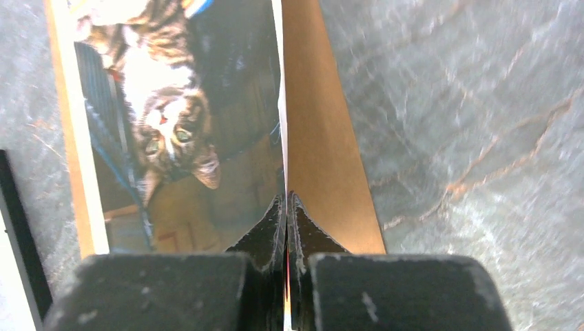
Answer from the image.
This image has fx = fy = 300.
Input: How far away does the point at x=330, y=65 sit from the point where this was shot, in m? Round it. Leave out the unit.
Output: 0.21
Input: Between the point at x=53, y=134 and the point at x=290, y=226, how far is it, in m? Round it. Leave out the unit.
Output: 0.36
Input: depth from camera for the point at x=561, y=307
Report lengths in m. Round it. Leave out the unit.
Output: 0.15
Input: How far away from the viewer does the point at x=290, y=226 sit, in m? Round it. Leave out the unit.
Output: 0.10
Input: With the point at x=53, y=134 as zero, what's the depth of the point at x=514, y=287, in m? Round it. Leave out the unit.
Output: -0.17
